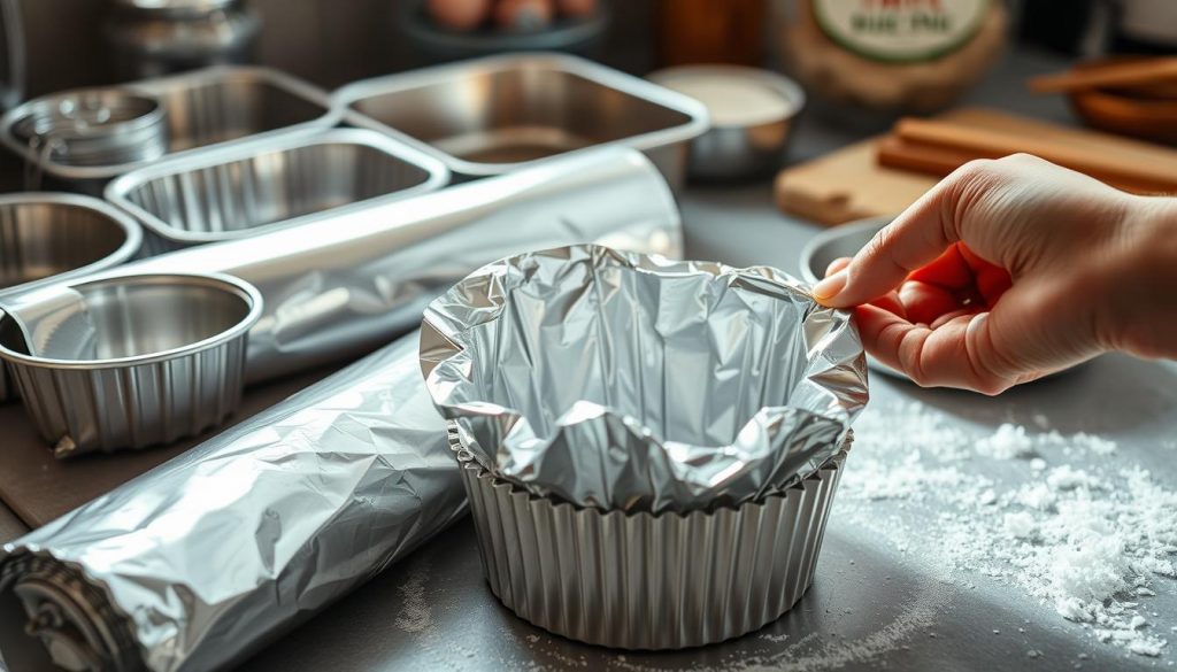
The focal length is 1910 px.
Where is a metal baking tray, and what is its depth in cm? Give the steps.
Pixel: (524, 113)
Opposite edges: (337, 102), (707, 124)
Size in pixels = sqrt((707 - 337)^2 + (124 - 102)^2) = 371 px
Physical size ≈ 17.4 cm
Depth = focal length * physical size / size in pixels = 1910 * 17.4 / 371 = 89.6 cm
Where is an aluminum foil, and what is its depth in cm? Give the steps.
Pixel: (640, 379)
Opposite edges: (422, 357), (867, 396)
Size in pixels = sqrt((867 - 422)^2 + (396 - 357)^2) = 447 px
Physical size ≈ 14.5 cm
Depth = focal length * physical size / size in pixels = 1910 * 14.5 / 447 = 62.0 cm
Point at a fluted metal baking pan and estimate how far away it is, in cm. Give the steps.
Pixel: (647, 561)
Opposite edges: (482, 557), (814, 564)
Size in pixels = sqrt((814 - 482)^2 + (564 - 557)^2) = 332 px
Physical size ≈ 9.8 cm
Depth = focal length * physical size / size in pixels = 1910 * 9.8 / 332 = 56.4 cm
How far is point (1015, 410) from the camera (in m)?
0.69
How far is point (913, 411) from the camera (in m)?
0.69
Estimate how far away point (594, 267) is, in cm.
63.0
